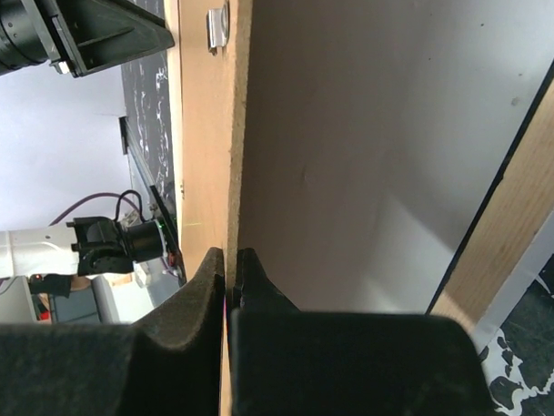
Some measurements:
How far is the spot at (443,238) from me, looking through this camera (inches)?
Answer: 6.3 inches.
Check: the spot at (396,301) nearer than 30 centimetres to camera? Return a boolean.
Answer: True
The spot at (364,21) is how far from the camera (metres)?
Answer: 0.166 metres.
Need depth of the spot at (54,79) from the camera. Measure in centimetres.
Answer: 68.1 centimetres.
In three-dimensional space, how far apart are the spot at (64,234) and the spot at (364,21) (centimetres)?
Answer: 52.6 centimetres.
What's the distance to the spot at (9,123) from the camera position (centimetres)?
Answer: 69.0 centimetres.
